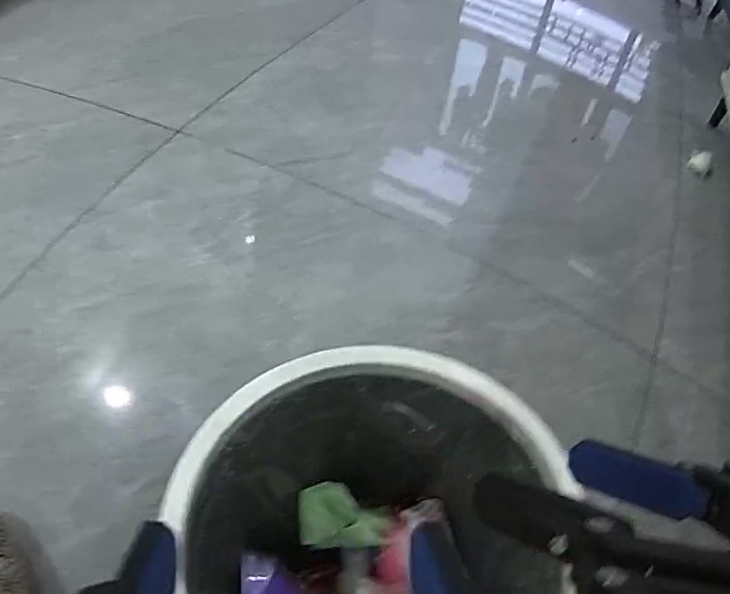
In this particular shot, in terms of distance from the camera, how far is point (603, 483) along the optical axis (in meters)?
0.20

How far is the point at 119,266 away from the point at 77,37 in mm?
740

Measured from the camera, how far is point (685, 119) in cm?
124.1

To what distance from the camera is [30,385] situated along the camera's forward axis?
0.59 meters

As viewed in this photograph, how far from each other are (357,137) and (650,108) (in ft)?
2.56

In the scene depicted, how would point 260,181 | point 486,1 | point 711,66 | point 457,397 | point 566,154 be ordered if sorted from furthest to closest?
point 711,66, point 486,1, point 566,154, point 260,181, point 457,397

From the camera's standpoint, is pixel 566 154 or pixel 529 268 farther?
pixel 566 154

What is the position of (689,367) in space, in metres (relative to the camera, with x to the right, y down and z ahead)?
(0.484, 0.086, 0.759)

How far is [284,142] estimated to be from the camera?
2.962ft

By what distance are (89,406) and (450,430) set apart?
41.5cm

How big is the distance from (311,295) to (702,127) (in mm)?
1147

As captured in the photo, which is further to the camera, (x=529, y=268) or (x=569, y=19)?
(x=569, y=19)

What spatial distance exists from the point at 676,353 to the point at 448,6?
3.400 ft

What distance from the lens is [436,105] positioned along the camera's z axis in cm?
103.4

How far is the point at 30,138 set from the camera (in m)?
0.86

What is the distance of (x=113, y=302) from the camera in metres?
0.67

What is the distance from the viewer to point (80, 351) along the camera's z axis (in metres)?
0.62

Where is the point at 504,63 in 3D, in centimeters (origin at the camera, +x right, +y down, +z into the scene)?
(31.8, -52.4, 119.3)

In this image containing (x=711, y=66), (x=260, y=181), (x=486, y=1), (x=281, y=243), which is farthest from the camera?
(x=711, y=66)

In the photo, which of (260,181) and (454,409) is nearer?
(454,409)

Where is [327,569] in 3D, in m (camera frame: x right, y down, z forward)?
(-0.027, 0.223, 0.437)

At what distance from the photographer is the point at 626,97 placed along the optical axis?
1.22 meters

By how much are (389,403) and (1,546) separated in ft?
1.25
